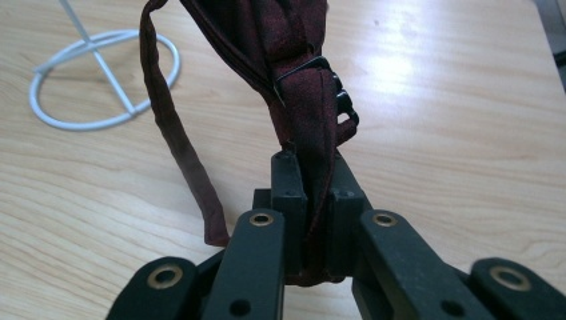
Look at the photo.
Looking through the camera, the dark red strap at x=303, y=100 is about 88mm away.
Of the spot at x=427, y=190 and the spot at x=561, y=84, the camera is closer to the spot at x=427, y=190.
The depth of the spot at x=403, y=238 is 66mm.
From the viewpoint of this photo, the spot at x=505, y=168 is 209mm away.
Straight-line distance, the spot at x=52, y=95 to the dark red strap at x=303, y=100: 285mm.
